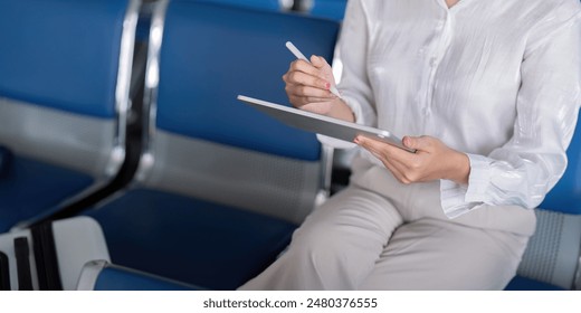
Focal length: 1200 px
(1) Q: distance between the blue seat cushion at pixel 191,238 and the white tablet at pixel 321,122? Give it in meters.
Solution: 0.604
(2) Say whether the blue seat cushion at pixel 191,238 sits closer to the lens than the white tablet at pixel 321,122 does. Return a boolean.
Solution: False
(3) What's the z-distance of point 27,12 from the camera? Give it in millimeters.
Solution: 2325
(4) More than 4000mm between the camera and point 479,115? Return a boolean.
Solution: False
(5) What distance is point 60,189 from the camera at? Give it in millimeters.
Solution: 2223
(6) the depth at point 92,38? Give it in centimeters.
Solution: 227.5
